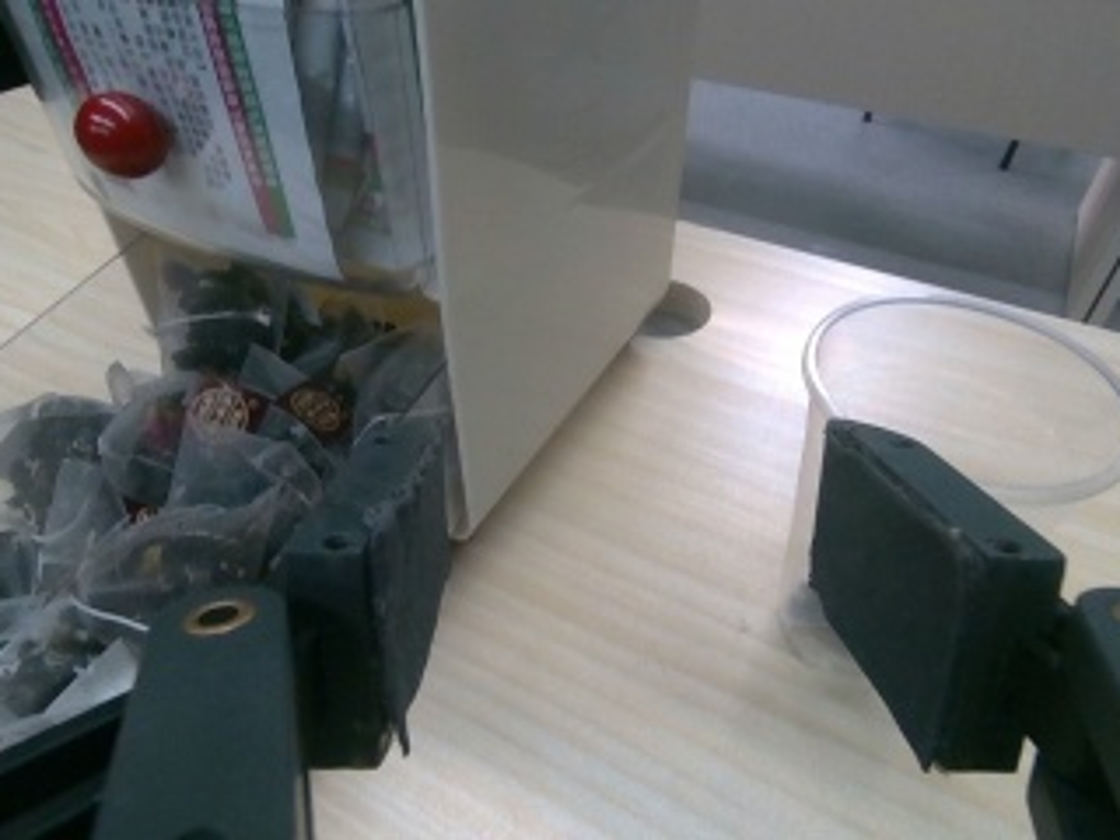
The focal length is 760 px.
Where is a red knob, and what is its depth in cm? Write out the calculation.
Location: (120, 134)
Edges: (103, 169), (137, 100)
Size in the image = sqrt((137 - 103)^2 + (169 - 100)^2) = 77 px
Real size ≈ 1.6 cm
Depth = focal length * real size / size in the image = 760 * 1.6 / 77 = 15.8 cm
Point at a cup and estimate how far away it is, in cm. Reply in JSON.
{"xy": [967, 358], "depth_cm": 19.8}
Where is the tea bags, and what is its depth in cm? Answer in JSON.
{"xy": [155, 474], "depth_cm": 20.5}
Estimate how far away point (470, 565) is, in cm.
24.5
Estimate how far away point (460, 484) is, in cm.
21.4
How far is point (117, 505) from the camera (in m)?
0.203
